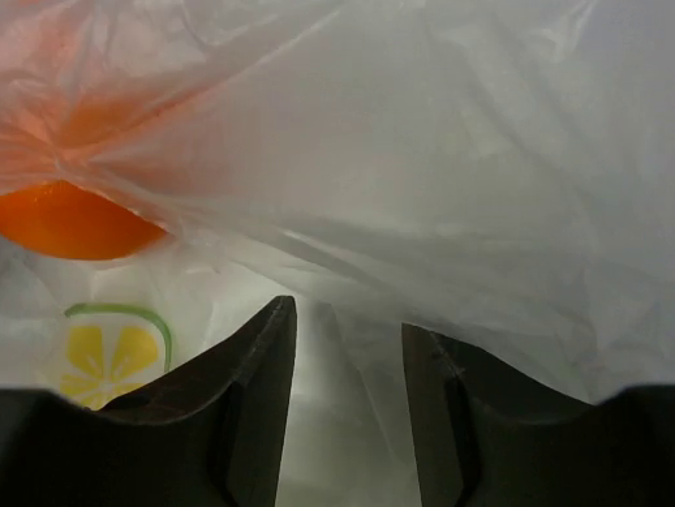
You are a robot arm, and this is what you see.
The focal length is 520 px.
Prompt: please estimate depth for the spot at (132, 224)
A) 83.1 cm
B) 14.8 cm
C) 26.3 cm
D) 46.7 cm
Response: B

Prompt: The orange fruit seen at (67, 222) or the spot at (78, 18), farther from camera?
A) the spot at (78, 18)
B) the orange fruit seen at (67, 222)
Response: A

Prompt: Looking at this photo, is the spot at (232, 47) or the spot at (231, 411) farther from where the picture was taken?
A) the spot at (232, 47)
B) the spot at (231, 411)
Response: A

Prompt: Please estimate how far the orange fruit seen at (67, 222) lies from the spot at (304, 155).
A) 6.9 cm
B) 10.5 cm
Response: A

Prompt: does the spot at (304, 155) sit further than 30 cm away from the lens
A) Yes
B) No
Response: B

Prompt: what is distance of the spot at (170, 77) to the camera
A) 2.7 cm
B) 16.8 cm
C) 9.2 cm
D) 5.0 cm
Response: B

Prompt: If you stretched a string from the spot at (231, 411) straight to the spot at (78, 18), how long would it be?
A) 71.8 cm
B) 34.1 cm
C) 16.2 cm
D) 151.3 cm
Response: C

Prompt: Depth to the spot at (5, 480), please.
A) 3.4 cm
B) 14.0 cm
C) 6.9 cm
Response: A

